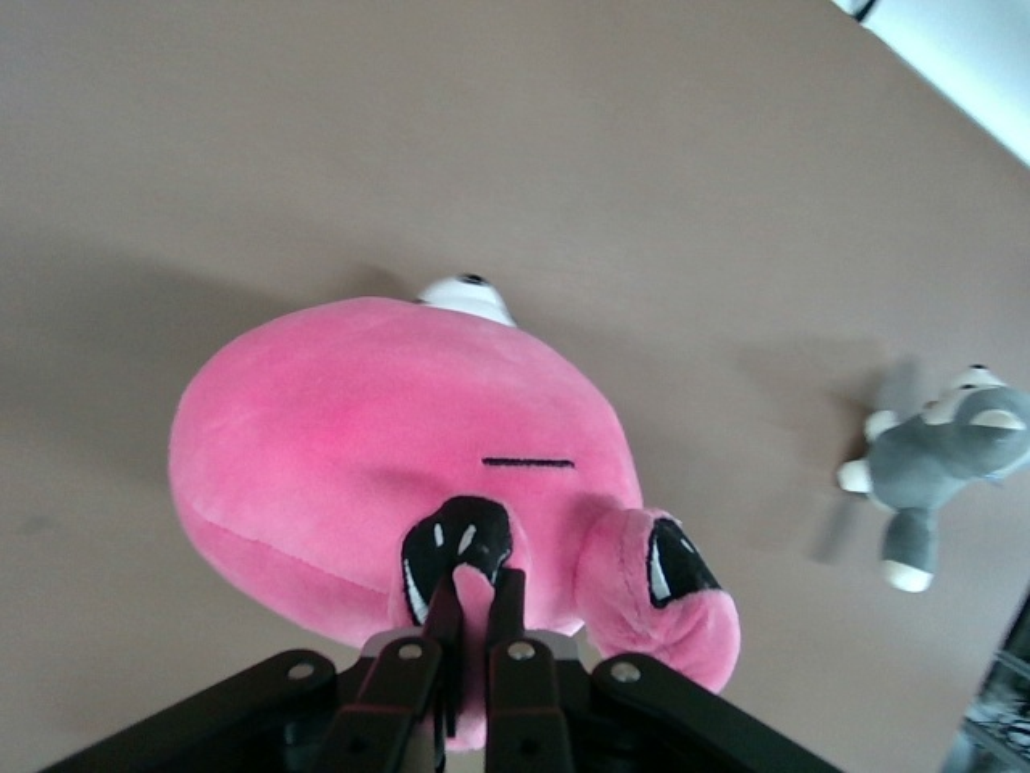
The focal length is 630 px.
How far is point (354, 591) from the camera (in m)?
0.175
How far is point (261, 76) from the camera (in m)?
0.448
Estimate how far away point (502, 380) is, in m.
0.210
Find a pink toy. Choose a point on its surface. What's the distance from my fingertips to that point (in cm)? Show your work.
Where the fingertips would meet: at (480, 629), depth ≈ 16.4 cm
Pink toy: at (370, 446), depth ≈ 19.2 cm
Forward = object depth − fingertip depth = 19.2 − 16.4 = 2.8 cm
Right of the fingertips ≈ -3.6 cm
Down from the fingertips ≈ -4.6 cm
Total distance = √(forward² + right² + down²) = √(2.8² + (-3.6)² + (-4.6)²) = 6.5 cm
